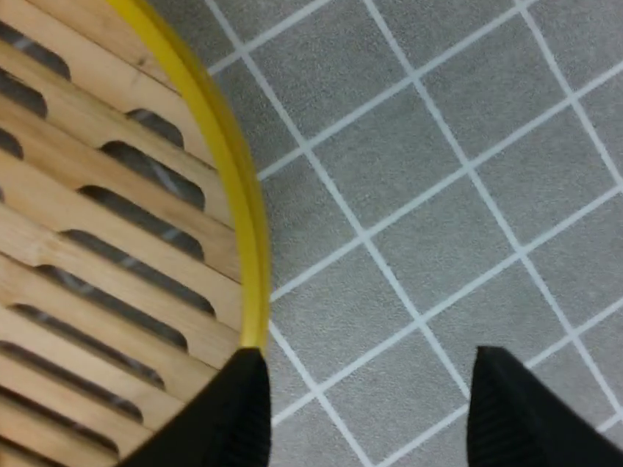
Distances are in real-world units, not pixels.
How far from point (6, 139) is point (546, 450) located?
0.622 ft

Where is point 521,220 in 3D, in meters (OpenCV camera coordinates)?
(0.079, -0.005, 0.245)

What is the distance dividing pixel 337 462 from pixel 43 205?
0.137m

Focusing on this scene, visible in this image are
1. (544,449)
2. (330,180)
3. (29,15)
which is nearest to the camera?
(544,449)

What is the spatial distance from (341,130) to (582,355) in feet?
0.420

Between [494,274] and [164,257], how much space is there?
12.0 centimetres

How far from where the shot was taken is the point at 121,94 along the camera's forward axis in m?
0.213

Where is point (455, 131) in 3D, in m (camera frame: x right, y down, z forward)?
(0.053, -0.037, 0.240)

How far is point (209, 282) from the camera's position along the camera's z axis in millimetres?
217

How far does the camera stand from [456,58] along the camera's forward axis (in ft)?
0.779

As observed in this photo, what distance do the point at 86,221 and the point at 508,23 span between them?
16.1 centimetres

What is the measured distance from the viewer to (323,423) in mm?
246

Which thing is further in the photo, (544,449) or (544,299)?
(544,299)

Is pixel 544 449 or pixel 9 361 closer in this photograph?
pixel 544 449

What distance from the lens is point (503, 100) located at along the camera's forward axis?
0.789 ft

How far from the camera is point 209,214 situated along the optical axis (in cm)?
21.5

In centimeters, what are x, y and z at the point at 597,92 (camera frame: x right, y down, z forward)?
(10.7, -5.3, 24.4)

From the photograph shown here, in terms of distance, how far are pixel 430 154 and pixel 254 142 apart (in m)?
0.064

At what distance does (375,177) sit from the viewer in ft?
0.783

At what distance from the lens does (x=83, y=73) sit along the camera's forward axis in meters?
0.211

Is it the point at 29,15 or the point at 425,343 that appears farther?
the point at 425,343

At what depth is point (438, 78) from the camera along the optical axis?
9.35 inches

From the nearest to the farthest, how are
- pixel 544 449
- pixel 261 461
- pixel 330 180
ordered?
1. pixel 544 449
2. pixel 261 461
3. pixel 330 180
